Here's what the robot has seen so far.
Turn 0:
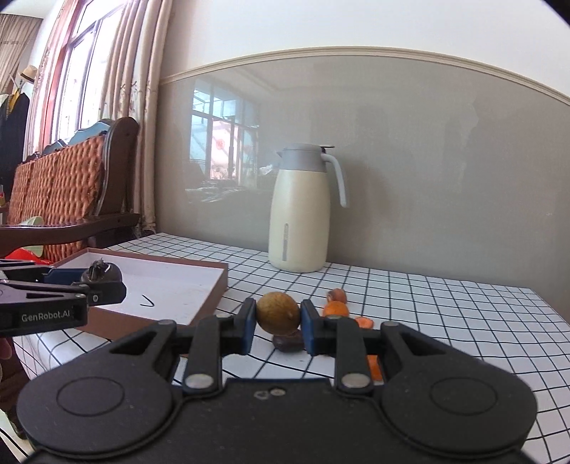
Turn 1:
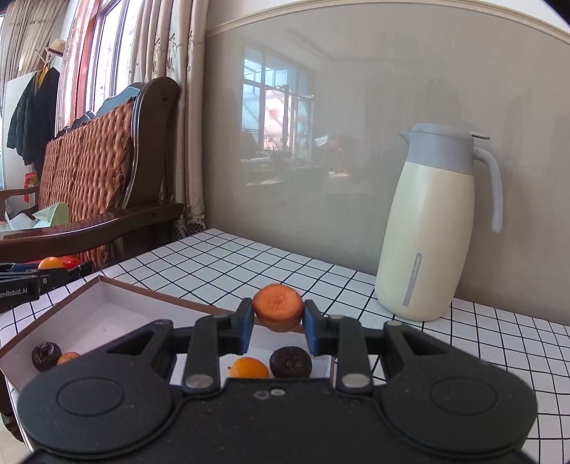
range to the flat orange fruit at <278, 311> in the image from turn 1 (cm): 12.7
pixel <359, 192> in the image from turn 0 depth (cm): 62.2
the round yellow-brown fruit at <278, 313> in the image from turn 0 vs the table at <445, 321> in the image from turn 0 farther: table
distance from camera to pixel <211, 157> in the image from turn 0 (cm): 75.9
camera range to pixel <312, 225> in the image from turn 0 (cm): 55.0
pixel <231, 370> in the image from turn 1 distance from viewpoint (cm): 23.3
